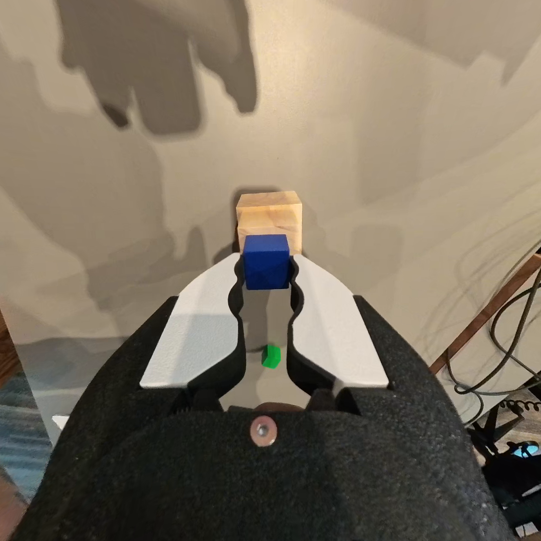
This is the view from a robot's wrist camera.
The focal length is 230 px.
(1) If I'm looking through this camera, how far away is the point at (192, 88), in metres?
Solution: Approximately 0.175 m
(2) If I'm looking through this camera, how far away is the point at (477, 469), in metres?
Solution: Approximately 0.048 m
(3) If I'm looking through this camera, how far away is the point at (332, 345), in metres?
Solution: Approximately 0.073 m
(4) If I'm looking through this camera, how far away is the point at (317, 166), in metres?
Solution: Approximately 0.204 m
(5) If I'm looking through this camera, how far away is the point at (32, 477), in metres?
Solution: Approximately 2.266 m
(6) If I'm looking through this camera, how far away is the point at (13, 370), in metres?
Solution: Approximately 0.715 m
